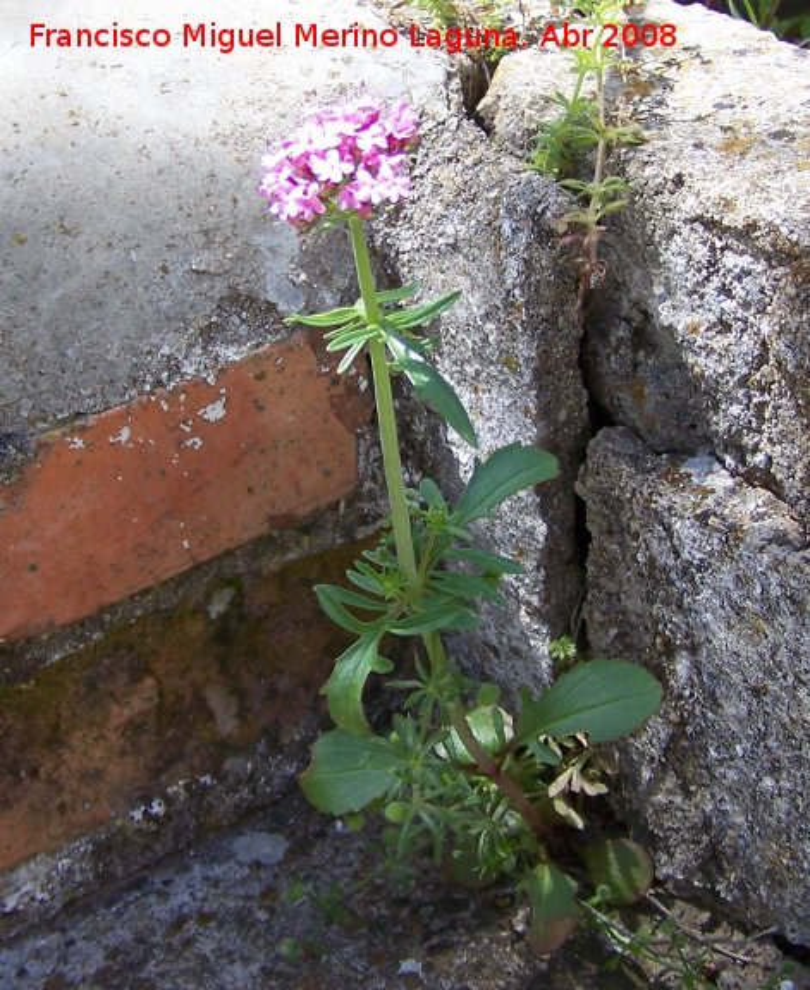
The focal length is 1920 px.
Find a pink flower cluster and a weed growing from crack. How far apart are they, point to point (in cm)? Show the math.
Pink flower cluster: at (341, 162), depth ≈ 54.1 cm
Weed growing from crack: at (439, 592), depth ≈ 61.3 cm
Difference across the image ≈ 12.8 cm
Depth difference = 61.3 - 54.1 = 7.2 cm
Distance = √(difference across the image² + depth difference²) = √(12.8² + 7.2²) = 14.7 cm
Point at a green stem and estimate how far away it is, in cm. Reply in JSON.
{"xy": [384, 409], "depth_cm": 58.1}
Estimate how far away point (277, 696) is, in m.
0.708
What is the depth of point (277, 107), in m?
0.677
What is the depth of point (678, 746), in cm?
63.9
